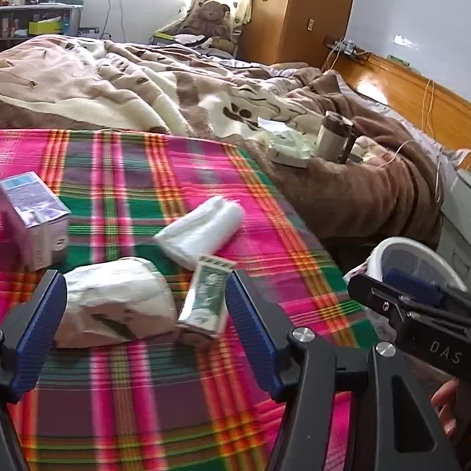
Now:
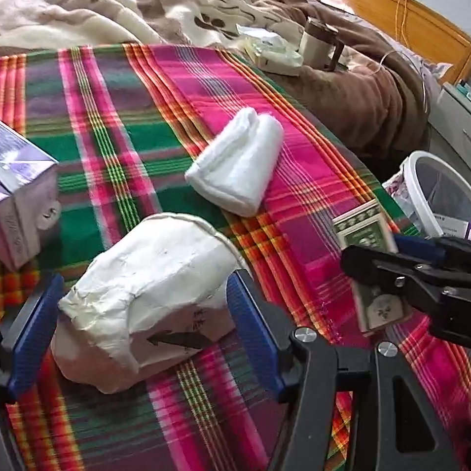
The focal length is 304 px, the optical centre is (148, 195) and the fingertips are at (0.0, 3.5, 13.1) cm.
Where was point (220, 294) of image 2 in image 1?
[145, 304]
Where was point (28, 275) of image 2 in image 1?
[40, 275]
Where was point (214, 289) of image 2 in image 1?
[140, 300]
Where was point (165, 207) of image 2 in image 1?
[137, 255]
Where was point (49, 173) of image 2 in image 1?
[64, 218]
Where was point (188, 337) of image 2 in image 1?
[119, 327]
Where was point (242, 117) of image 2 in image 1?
[210, 203]
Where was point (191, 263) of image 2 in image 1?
[130, 282]
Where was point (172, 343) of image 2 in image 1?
[109, 326]
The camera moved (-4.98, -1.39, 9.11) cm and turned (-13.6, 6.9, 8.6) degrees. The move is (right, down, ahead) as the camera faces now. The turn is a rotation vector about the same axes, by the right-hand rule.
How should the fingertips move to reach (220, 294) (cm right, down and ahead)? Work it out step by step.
Match in image 1: (145, 304)
Lens distortion: small
With the camera's turn undone = (145, 304) rotated by (13.6, -6.9, -8.6) degrees = (120, 230)
Shift in x = 120 - 220 = -100 px
Pixels from centre = 120 - 148 = -28 px
Depth = (focal length * move right - pixels from centre * move ahead) / shift = (304 * (-4.98) - (-28) * 9.11) / (-100) = (-1513.92 - (-255.08)) / (-100) = -1258.84 / (-100) = 12.6 cm
Right of the camera ~ 3.1 cm
Down from the camera ~ 4.3 cm
Offset = (right, down, depth) - fingertips = (3.1, 4.3, 12.6) - (0.0, 3.5, 13.1) = (3.1, 0.8, -0.5) cm
Between the fingers? maybe
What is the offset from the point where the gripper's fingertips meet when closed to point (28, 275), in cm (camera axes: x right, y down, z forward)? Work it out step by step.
Match in image 1: (40, 275)
Lens distortion: too large to triangulate
Depth by eye ~ 14.1 cm
Right of the camera ~ -6.0 cm
Down from the camera ~ 4.0 cm
Offset = (right, down, depth) - fingertips = (-6.0, 4.0, 14.1) - (0.0, 3.5, 13.1) = (-6.0, 0.5, 1.0) cm
Between the fingers? no
